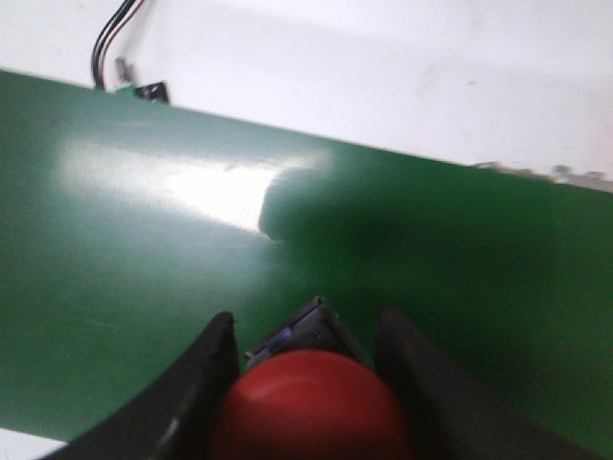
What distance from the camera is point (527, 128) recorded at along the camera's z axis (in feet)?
0.887

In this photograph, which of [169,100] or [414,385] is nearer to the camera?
[414,385]

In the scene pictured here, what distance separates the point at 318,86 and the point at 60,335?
7.17 inches

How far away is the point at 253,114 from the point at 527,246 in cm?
15.9

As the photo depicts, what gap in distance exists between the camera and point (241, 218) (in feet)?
0.663

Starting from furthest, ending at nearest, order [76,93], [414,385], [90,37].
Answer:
[90,37]
[76,93]
[414,385]

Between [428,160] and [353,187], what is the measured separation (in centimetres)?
3.4

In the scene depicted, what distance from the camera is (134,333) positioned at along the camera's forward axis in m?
0.202

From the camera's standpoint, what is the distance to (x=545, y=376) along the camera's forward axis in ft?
0.667

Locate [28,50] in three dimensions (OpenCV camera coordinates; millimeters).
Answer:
(-154, -94, 266)

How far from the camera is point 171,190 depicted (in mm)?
202

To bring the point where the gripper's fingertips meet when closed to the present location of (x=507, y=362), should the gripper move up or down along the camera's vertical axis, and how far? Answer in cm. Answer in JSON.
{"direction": "down", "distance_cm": 3.0}

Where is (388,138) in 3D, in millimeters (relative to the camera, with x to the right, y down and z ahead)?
(49, -46, 271)

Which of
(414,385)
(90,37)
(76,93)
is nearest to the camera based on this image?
(414,385)

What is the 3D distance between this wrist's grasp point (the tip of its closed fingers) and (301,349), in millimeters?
4

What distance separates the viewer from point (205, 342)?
0.096 m

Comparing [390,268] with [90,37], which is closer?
[390,268]

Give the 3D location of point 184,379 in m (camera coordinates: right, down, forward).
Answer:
(-0.021, 0.028, 0.082)

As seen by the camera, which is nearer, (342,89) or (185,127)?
(185,127)

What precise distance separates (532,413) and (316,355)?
157 millimetres

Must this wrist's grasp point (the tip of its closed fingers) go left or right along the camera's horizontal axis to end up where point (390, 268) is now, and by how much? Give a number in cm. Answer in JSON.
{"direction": "right", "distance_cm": 3.4}

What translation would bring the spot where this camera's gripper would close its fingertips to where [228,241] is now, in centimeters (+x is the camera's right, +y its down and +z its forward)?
(-3.5, -2.2, 8.6)

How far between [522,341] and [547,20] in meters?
0.186

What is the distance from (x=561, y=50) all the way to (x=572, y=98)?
2.8cm

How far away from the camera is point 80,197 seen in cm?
20.2

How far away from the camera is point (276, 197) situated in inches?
7.95

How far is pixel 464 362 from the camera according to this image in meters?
0.203
